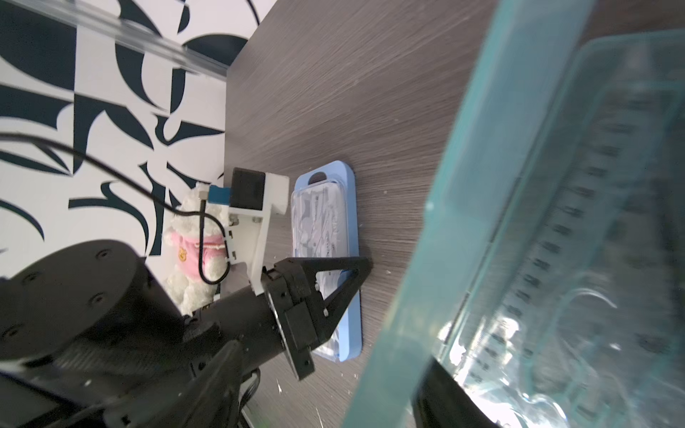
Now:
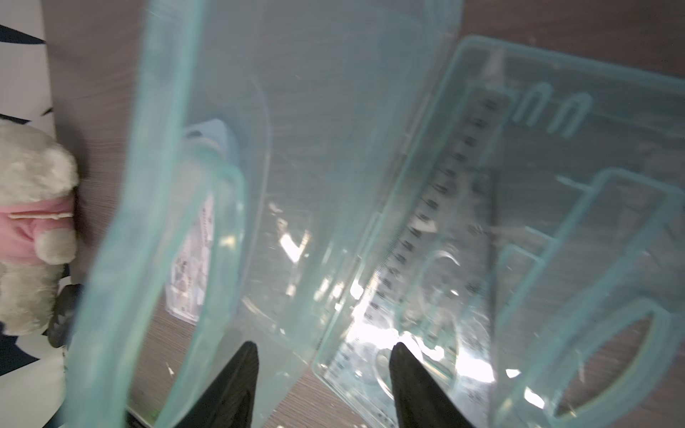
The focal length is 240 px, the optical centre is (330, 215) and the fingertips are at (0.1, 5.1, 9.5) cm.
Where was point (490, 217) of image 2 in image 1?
[663, 242]
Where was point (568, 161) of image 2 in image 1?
out of view
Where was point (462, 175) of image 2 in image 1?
[606, 192]
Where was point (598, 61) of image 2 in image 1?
out of view
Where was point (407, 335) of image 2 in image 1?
[543, 401]
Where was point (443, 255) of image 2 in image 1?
[589, 294]
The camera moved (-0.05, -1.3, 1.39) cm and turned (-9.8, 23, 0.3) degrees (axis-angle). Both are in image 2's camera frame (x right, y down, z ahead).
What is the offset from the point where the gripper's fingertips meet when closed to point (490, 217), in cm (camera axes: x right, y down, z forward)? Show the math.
Match in image 1: (663, 242)
Lens distortion: small, but non-square pixels can throw off triangulation
Depth ≈ 14.8 cm
Right of the camera = (x − centre x) × depth ÷ focal length = (490 − 330) × 14.8 ÷ 240 = 9.9 cm
Down from the camera = (y − centre y) × depth ÷ focal length = (217 − 215) × 14.8 ÷ 240 = 0.1 cm
From the fingertips = (right, down, depth) − fingertips = (9.9, 0.1, 14.8) − (0.1, 5.1, 9.5) = (9.8, -5.0, 5.3) cm
Between the fingers? no
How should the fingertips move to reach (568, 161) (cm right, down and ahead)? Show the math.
Match in image 1: out of view, so can't triangulate
Depth ≈ 12.9 cm
Right of the camera ≈ 12.8 cm
Down from the camera ≈ -2.7 cm
From the fingertips = (right, down, depth) − fingertips = (12.8, -2.7, 12.9) − (0.1, 5.1, 9.5) = (12.7, -7.8, 3.4) cm
Between the fingers? no
